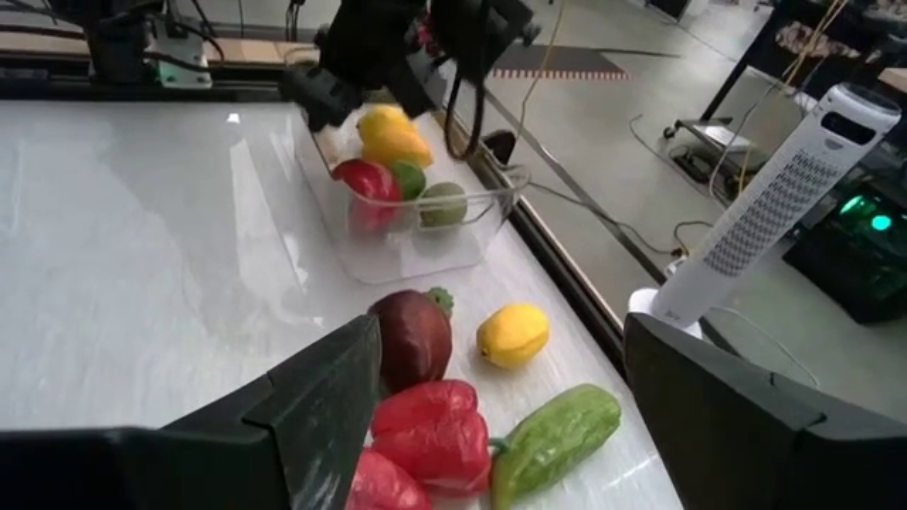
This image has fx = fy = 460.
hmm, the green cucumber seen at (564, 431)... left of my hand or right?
right
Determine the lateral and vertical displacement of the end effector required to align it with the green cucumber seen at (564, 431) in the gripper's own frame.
6.3 centimetres right / 17.2 centimetres down
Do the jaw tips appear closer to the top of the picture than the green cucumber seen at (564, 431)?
yes
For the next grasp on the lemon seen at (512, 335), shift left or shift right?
right
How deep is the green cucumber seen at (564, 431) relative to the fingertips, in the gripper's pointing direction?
16.4 centimetres
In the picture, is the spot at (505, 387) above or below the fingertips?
below
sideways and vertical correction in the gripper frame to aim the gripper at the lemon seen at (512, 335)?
3.2 centimetres right / 13.6 centimetres down
